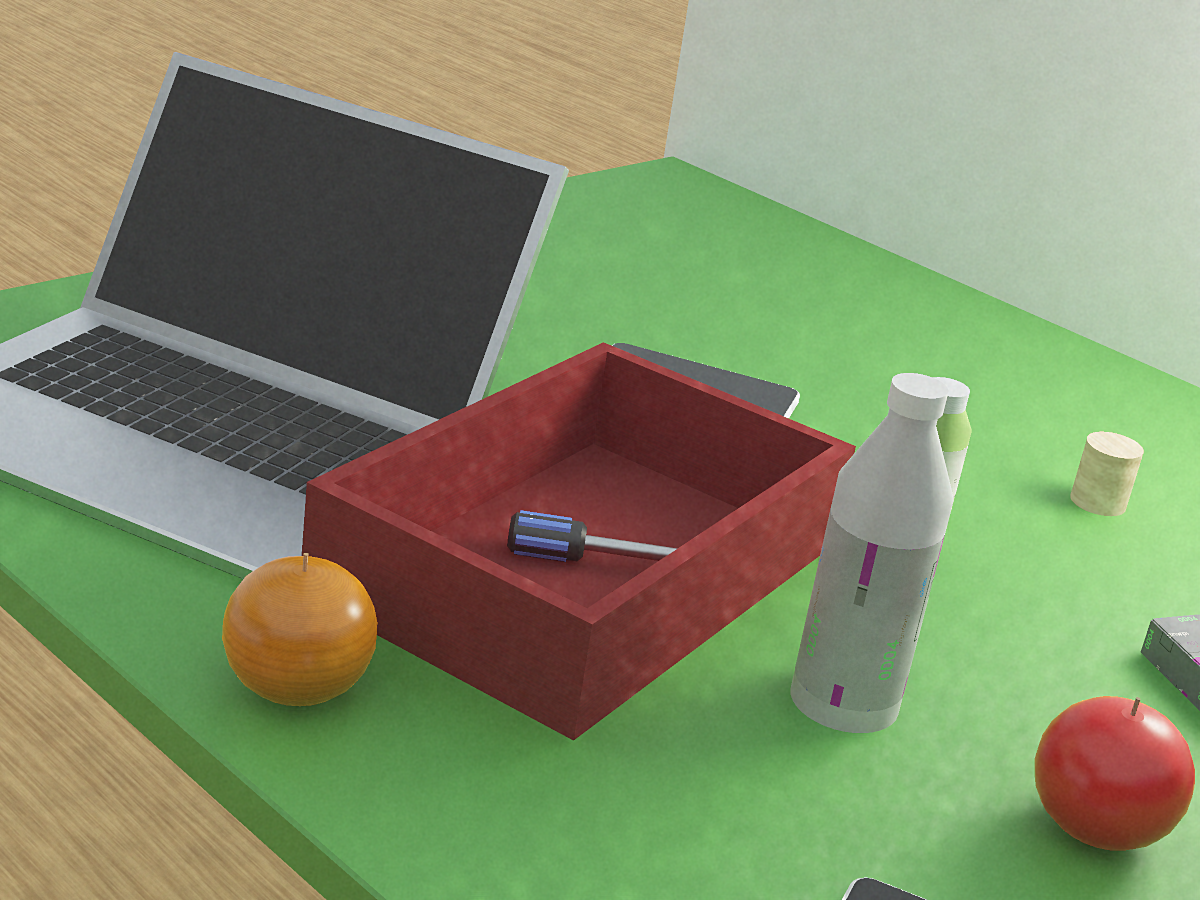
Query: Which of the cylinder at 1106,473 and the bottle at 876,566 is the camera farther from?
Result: the cylinder
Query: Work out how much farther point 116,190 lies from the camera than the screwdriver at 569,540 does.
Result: around 296 centimeters
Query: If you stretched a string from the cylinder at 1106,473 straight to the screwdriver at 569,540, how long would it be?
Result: around 41 centimeters
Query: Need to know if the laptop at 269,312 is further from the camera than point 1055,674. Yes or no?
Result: yes
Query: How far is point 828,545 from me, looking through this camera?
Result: around 100 centimeters
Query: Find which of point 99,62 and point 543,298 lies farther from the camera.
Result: point 99,62
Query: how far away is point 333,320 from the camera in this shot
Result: around 129 centimeters
